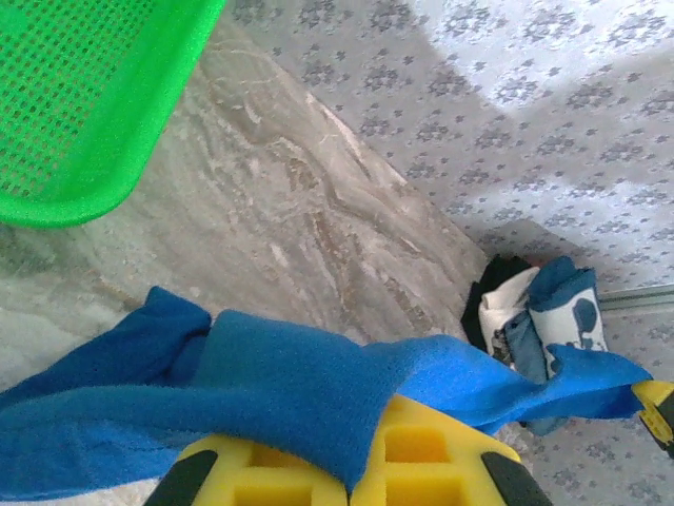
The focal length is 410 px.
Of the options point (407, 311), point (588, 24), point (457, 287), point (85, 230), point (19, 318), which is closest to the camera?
point (19, 318)

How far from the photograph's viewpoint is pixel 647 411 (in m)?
0.451

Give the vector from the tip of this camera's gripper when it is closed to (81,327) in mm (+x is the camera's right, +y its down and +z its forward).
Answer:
(-217, 26, 246)

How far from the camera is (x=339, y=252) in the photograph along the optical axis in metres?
0.562

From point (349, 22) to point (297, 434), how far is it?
520 millimetres

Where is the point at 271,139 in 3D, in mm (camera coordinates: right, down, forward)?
(-90, -144, 524)

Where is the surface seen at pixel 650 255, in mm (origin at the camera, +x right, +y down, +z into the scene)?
(563, 4, 747)

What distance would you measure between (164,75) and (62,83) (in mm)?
107

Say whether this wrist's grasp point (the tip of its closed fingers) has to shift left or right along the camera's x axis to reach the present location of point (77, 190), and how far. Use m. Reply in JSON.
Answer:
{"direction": "left", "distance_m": 0.212}

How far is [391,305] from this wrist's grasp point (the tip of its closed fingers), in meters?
0.526

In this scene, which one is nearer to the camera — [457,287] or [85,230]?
[85,230]

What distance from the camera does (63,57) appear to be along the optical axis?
36.8 cm

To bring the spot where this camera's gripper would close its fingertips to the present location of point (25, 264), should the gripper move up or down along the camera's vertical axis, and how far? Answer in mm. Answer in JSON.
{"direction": "up", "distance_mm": 27}

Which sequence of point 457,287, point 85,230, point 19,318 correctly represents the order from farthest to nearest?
point 457,287 → point 85,230 → point 19,318

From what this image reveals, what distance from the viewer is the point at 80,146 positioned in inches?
14.23

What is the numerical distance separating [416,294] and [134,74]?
18.85 inches

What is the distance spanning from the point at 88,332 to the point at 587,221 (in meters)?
0.741

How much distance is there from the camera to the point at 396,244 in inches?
25.67

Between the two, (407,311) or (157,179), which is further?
(407,311)

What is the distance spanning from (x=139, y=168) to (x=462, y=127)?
44.7cm

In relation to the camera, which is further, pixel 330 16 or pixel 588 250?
pixel 588 250

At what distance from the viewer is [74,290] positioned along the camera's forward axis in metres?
0.341

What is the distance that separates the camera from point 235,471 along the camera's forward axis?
58mm

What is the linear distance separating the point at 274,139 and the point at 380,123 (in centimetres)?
17.5

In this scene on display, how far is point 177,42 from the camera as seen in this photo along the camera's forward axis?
0.361m

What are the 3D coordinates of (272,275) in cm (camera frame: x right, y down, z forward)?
(-8.1, 2.5, 48.0)

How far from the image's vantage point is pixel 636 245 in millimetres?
728
